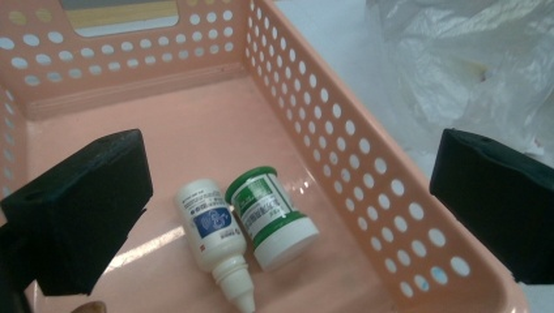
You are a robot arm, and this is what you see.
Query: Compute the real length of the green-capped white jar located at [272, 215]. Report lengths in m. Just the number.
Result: 0.057
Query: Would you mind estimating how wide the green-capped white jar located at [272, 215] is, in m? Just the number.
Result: 0.034
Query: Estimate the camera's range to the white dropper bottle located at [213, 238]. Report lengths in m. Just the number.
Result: 0.160
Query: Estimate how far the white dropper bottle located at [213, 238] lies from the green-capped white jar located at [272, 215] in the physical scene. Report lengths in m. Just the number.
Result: 0.035
